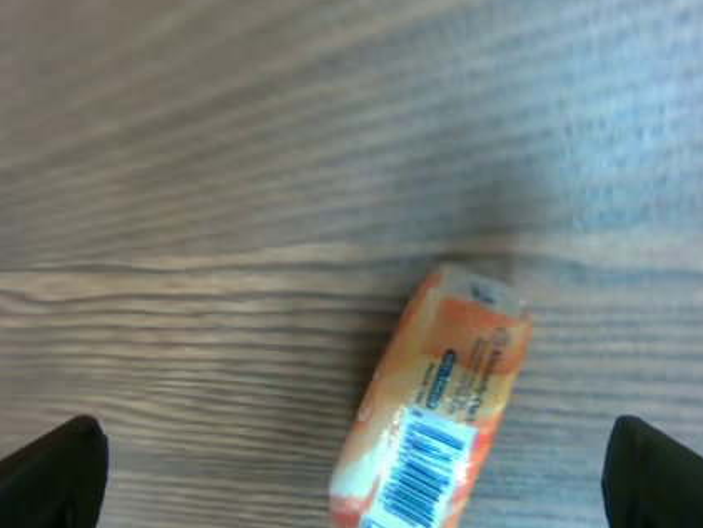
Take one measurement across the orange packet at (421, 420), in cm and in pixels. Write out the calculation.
Actual span: about 3.1 cm
Opposite edges: (364, 397), (490, 449)
Apparent span = sqrt((490 - 364)^2 + (449 - 397)^2) = 136 px
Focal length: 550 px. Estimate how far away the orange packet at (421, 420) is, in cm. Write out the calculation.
Distance = focal length * actual span / apparent span = 550 * 3.1 / 136 = 12.5 cm
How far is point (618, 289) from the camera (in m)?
0.155
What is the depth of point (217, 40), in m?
0.184
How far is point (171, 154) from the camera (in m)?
0.192
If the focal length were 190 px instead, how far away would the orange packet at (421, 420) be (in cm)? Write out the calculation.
Distance = focal length * actual span / apparent span = 190 * 3.1 / 136 = 4.3 cm
